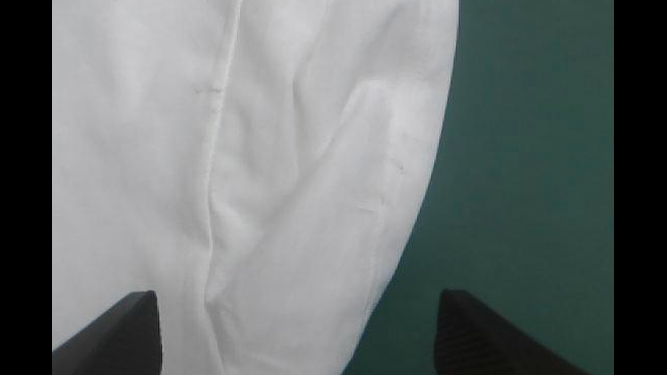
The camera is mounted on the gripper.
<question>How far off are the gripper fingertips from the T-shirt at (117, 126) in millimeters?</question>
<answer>135</answer>
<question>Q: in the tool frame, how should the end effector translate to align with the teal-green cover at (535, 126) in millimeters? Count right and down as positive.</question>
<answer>[101, -25]</answer>
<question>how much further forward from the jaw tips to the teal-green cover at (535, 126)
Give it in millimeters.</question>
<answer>106</answer>
